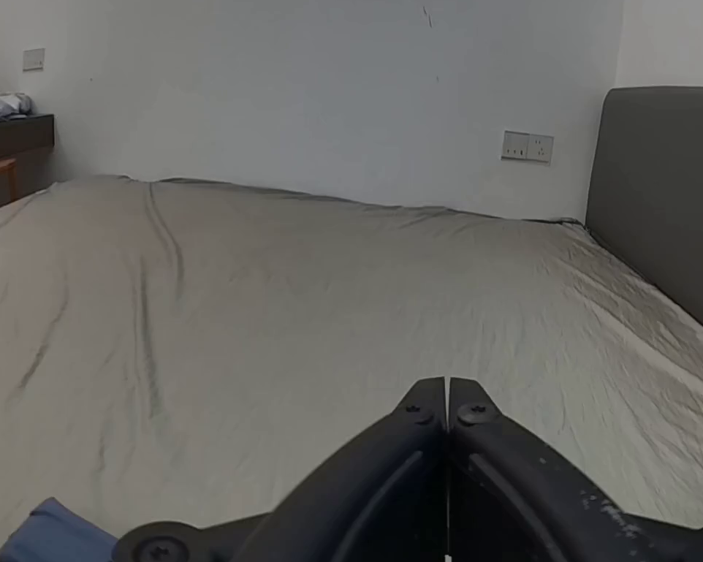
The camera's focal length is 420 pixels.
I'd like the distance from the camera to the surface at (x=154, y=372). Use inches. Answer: 22 inches.
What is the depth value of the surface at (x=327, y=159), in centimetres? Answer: It's roughly 139 centimetres from the lens.
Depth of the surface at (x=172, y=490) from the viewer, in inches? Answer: 16 inches or so.
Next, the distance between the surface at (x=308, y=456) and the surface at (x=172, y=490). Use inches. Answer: It comes to 6 inches.
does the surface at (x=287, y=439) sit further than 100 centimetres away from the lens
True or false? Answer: False.
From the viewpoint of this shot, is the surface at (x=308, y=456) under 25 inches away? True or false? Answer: True.
